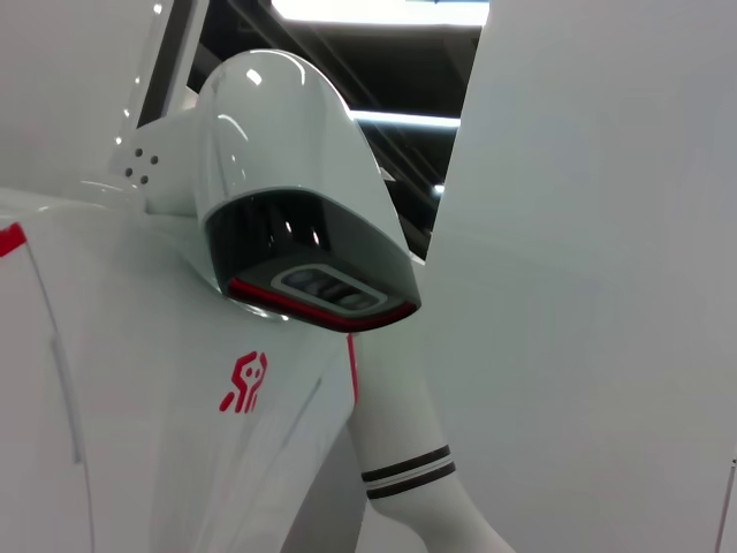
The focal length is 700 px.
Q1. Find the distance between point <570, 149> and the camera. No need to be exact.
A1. Close to 84 centimeters.

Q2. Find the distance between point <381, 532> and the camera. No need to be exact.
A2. Close to 87 centimeters.

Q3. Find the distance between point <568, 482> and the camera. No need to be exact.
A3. Close to 79 centimeters.

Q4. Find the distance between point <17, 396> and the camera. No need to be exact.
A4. Close to 22 centimeters.

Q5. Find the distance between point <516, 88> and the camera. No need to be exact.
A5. Close to 88 centimeters.

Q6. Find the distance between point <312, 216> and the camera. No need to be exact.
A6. Close to 26 centimeters.

